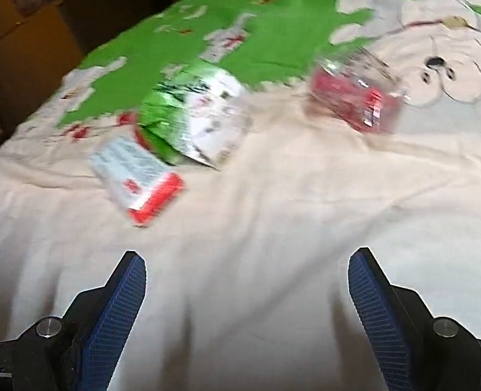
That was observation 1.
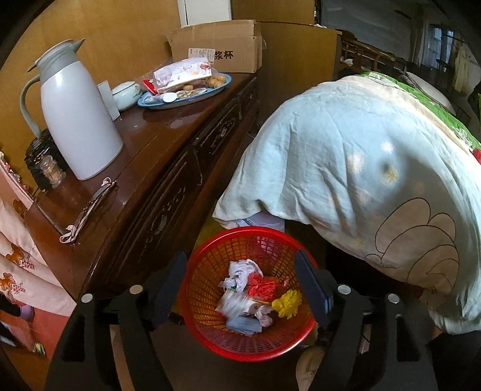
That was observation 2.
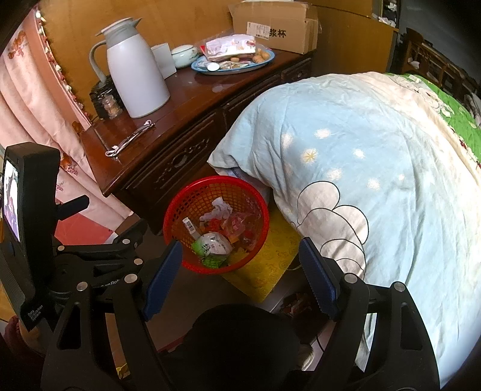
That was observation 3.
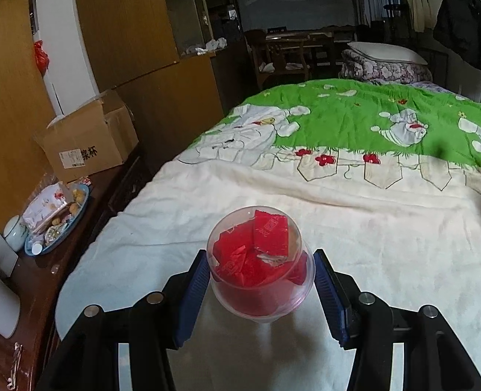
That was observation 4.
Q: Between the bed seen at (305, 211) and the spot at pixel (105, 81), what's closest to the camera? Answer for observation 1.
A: The bed seen at (305, 211)
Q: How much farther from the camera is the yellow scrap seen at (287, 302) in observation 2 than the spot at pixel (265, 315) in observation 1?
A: 10.0 centimetres
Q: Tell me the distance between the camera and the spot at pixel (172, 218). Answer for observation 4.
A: 28.0 centimetres
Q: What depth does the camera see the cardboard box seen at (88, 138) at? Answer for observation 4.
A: 67.7 centimetres
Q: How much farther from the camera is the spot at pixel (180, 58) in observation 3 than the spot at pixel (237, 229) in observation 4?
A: 47.2 centimetres
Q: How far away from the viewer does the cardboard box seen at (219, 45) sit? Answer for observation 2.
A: 55.8 centimetres
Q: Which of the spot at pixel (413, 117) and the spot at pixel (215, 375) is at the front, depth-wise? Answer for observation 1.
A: The spot at pixel (215, 375)
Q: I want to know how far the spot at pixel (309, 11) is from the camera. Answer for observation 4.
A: 262.1 centimetres
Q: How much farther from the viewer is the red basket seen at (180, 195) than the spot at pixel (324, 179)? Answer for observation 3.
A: 20.7 centimetres
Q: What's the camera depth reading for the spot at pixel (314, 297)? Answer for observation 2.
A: 7.7 centimetres
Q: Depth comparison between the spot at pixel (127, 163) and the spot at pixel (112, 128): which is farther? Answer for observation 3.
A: The spot at pixel (112, 128)
